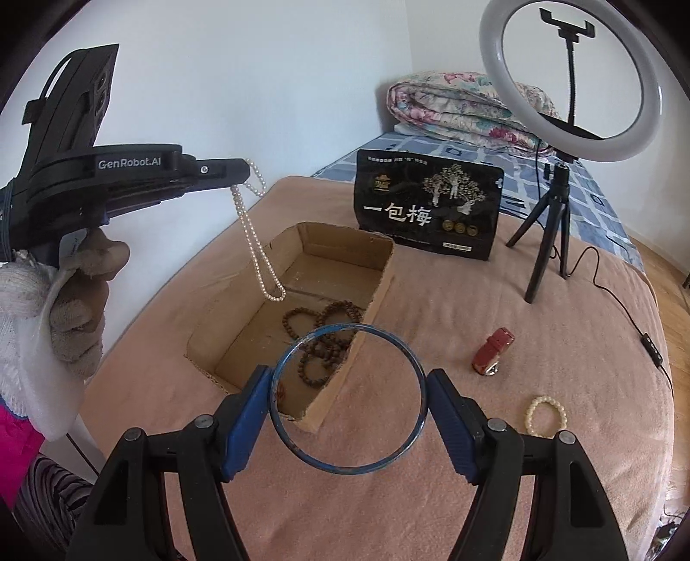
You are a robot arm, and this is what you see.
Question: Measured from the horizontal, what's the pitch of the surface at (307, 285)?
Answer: 2°

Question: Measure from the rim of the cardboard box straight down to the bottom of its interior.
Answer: 5.6 centimeters

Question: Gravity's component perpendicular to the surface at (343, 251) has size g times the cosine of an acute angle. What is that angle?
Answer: 80°

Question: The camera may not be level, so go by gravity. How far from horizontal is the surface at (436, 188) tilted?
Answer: 80°

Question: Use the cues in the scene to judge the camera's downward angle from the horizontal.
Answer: 44°

